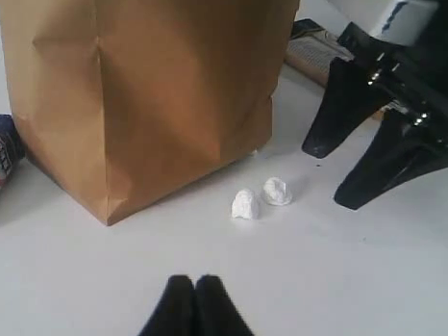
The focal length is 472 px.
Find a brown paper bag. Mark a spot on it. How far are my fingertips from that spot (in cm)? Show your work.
Where the fingertips would meet: pixel (194, 310), depth ≈ 12.0 cm
Brown paper bag: pixel (142, 81), depth ≈ 31.4 cm
Ahead = object depth − fingertip depth = 31.4 − 12.0 = 19.4 cm
Right of the fingertips ≈ -3.2 cm
Down from the fingertips ≈ -10.0 cm
Distance = √(ahead² + right² + down²) = √(19.4² + (-3.2)² + (-10.0)²) = 22.1 cm
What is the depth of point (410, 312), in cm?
30.4
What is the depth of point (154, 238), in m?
0.358
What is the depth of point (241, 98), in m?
0.378
